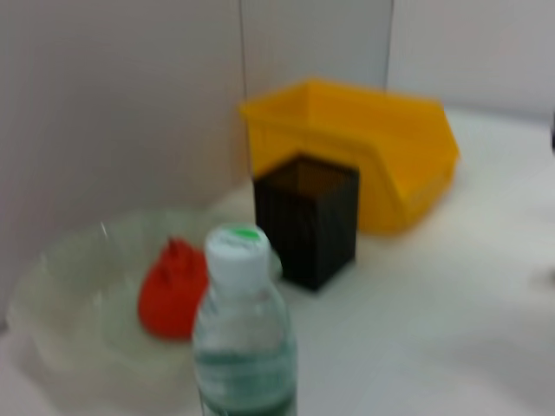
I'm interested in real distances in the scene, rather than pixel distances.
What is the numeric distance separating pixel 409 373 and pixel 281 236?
0.158 metres

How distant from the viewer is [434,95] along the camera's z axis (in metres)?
0.921

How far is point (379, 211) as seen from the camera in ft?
1.799

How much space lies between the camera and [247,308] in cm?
27.4

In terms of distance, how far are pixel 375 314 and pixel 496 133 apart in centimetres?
46.8

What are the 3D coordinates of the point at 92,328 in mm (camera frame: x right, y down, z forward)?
(-157, 104, 468)

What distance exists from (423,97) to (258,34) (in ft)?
1.344

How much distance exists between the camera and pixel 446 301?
18.90 inches

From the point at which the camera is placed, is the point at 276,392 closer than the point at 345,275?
Yes

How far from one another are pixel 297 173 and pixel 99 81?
202 millimetres

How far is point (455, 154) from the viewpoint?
605 millimetres

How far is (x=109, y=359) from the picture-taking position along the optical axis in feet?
1.416

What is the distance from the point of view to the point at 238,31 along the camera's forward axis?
1.988 feet

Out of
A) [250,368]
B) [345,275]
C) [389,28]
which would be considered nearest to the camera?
[250,368]

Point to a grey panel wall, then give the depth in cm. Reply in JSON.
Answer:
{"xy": [114, 113], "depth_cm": 50.1}

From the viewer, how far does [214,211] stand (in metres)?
0.642

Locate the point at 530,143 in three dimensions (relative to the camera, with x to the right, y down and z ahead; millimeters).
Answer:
(372, -97, 769)

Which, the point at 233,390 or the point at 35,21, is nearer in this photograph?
the point at 233,390
